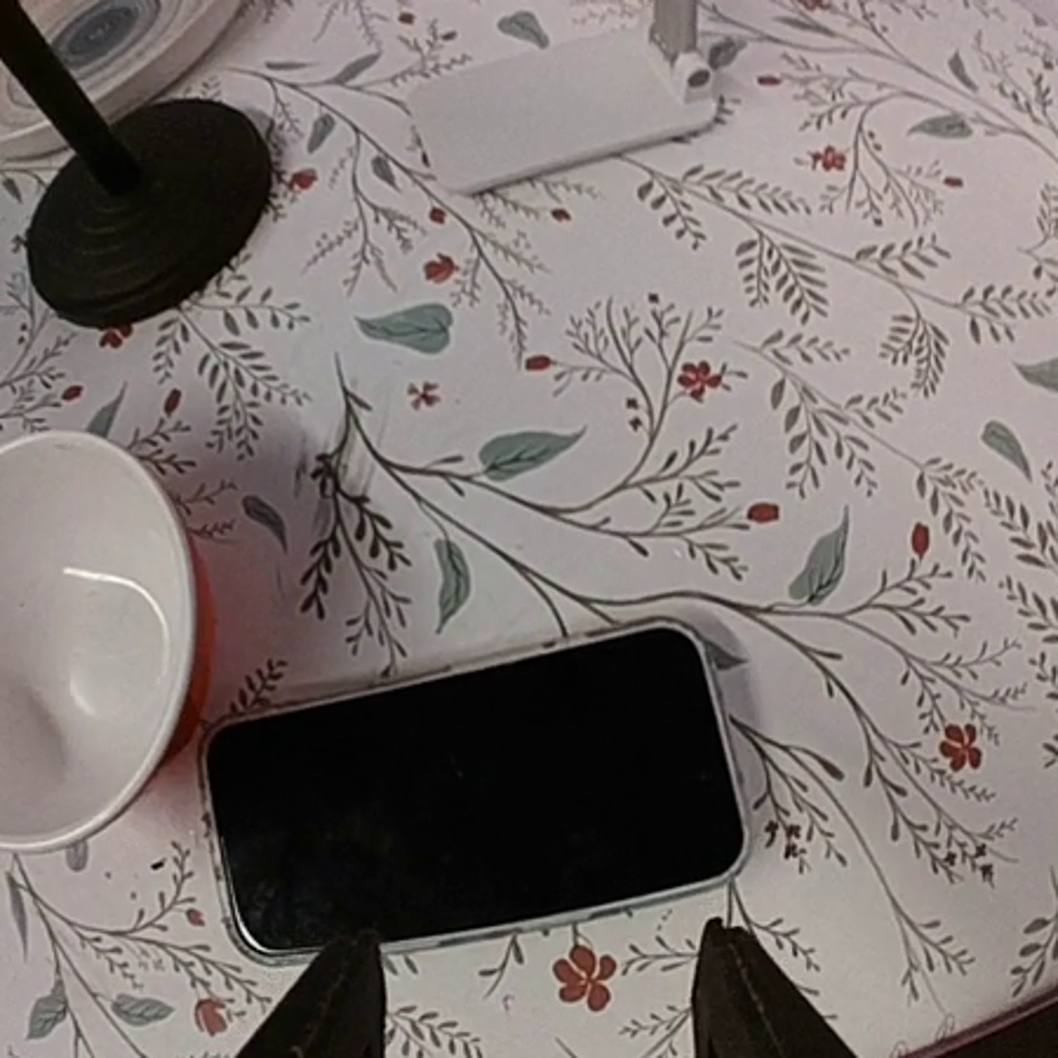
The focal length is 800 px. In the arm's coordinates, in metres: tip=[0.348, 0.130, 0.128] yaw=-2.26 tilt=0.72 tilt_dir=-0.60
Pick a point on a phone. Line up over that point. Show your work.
Phone: at (539, 788)
Going straight down, the gripper lands at: (569, 873)
Gap right in the picture ≈ -0.008 m
Gap up in the picture ≈ 0.023 m
Picture right, in the arm's axes = (cos(yaw), sin(yaw)) = (cos(-2.26), sin(-2.26)) = (-0.636, -0.772)
Picture up, in the arm's axes = (-sin(yaw), cos(yaw)) = (0.772, -0.636)
Move = gap right * picture right + gap up * picture up = -0.008 * (-0.636, -0.772) + 0.023 * (0.772, -0.636) = (0.023, -0.008) m
Target = tip + move = (0.348, 0.130) + (0.023, -0.008) = (0.371, 0.122) m
Length of the move = sqrt(0.023^2 + (-0.008)^2) = 0.024 m
Lined up before moving (within 0.02 m)? 0.024 >= 0.02, so no
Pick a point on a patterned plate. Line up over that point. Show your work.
Patterned plate: at (128, 48)
Going straight down, the gripper lands at: (569, 873)
Gap right in the picture ≈ -0.204 m
Gap up in the picture ≈ 0.363 m
Picture right, in the arm's axes = (cos(yaw), sin(yaw)) = (cos(-2.26), sin(-2.26)) = (-0.636, -0.772)
Picture up, in the arm's axes = (-sin(yaw), cos(yaw)) = (0.772, -0.636)
Move = gap right * picture right + gap up * picture up = -0.204 * (-0.636, -0.772) + 0.363 * (0.772, -0.636) = (0.410, -0.073) m
Target = tip + move = (0.348, 0.130) + (0.410, -0.073) = (0.758, 0.057) m
Length of the move = sqrt(0.410^2 + (-0.073)^2) = 0.416 m
Lined up before moving (within 0.02 m)? 0.416 >= 0.02, so no
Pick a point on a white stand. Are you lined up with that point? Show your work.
White stand: at (586, 99)
Going straight down, the gripper lands at: (569, 873)
Gap right in the picture ≈ 0.018 m
Gap up in the picture ≈ 0.268 m
Picture right, in the arm's axes = (cos(yaw), sin(yaw)) = (cos(-2.26), sin(-2.26)) = (-0.636, -0.772)
Picture up, in the arm's axes = (-sin(yaw), cos(yaw)) = (0.772, -0.636)
Move = gap right * picture right + gap up * picture up = 0.018 * (-0.636, -0.772) + 0.268 * (0.772, -0.636) = (0.195, -0.184) m
Target = tip + move = (0.348, 0.130) + (0.195, -0.184) = (0.543, -0.054) m
Length of the move = sqrt(0.195^2 + (-0.184)^2) = 0.268 m
Lined up (within 0.02 m)? 0.268 >= 0.02, so no
